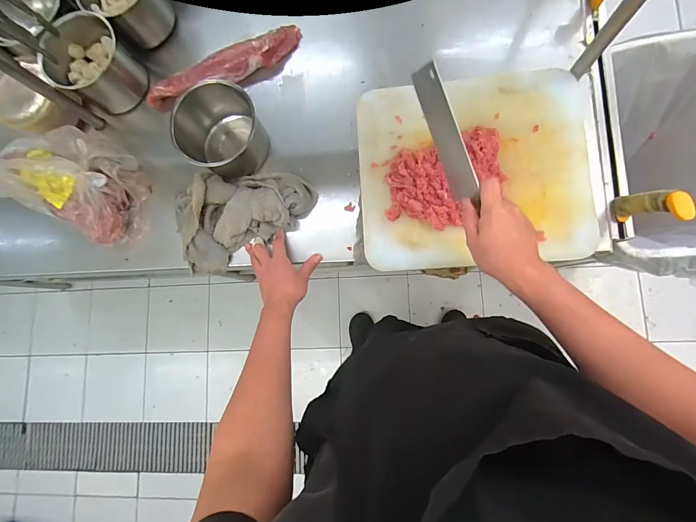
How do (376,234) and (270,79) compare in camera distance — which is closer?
(376,234)

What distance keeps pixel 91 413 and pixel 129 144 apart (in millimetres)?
1370

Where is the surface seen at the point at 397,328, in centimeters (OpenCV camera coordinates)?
(11.2, 15.4, 78.0)

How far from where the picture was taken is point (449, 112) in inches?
16.98

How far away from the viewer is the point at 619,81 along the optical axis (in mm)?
772

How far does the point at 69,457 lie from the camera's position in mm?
1541

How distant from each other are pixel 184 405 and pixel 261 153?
128.8 cm

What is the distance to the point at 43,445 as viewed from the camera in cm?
156.7

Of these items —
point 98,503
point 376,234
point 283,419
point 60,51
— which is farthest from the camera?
point 98,503

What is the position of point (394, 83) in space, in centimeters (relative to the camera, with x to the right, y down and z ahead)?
(9.3, -35.3, 68.0)

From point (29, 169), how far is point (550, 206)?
1.019 m

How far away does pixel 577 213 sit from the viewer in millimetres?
574

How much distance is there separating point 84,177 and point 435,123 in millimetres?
670

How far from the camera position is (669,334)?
127.6 centimetres

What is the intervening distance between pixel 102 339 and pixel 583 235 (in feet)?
6.282

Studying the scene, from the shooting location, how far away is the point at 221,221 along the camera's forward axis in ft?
2.193

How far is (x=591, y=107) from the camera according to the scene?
1.997 ft

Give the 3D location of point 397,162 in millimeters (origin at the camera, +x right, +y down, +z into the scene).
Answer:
(87, -175, 610)

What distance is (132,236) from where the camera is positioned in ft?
2.343

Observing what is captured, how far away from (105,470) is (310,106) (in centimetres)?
177.3

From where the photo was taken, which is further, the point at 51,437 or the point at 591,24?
the point at 51,437

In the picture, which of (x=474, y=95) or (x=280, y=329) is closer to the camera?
(x=280, y=329)

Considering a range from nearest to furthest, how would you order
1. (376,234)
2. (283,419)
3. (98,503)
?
1. (283,419)
2. (376,234)
3. (98,503)
